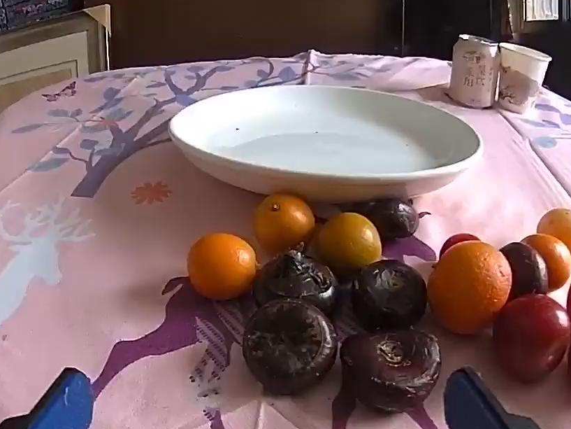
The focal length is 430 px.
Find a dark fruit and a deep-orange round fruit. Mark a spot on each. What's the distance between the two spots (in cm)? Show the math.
Dark fruit: at (291, 336), depth: about 18.3 cm
Deep-orange round fruit: at (469, 283), depth: about 18.4 cm
Gap in the image plane: about 8.6 cm
Depth gap = 18.4 - 18.3 = 0.1 cm
Distance = sqrt(gap in the image plane^2 + depth gap^2) = sqrt(8.6^2 + 0.1^2) = 8.6 cm
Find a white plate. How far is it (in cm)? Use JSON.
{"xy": [333, 144], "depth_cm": 37.3}
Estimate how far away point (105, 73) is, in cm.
62.8
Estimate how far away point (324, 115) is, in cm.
43.0
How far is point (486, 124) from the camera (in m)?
0.440
